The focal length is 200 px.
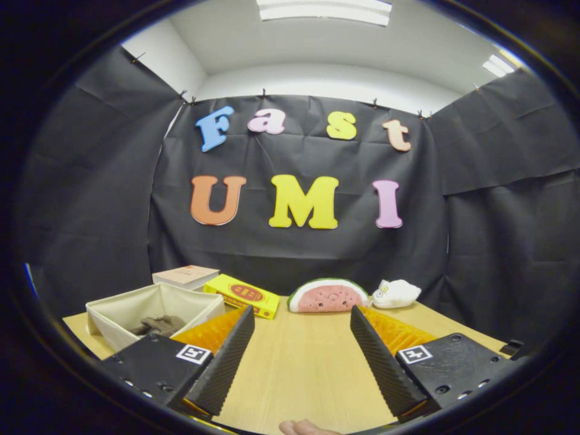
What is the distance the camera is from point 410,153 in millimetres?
1005

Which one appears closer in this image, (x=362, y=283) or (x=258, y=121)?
(x=362, y=283)

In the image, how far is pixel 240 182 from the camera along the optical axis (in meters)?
1.029

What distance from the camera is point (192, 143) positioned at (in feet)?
3.557

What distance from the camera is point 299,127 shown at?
107.8 centimetres

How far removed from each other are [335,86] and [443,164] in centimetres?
106.3

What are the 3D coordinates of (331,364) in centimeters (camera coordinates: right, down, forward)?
(8.0, 38.0, 30.4)

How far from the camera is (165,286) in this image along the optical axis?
374 millimetres

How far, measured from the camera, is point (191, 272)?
70.9cm

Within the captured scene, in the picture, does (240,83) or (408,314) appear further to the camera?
(240,83)

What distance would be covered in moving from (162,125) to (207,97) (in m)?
0.503

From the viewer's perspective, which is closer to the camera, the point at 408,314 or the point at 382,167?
the point at 408,314

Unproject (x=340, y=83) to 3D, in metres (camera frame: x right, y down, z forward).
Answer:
(0.367, -1.263, 1.169)

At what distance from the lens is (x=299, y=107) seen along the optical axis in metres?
1.101

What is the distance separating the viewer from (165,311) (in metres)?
0.364

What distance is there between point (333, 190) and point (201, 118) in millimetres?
1100

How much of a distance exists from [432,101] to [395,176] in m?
1.175
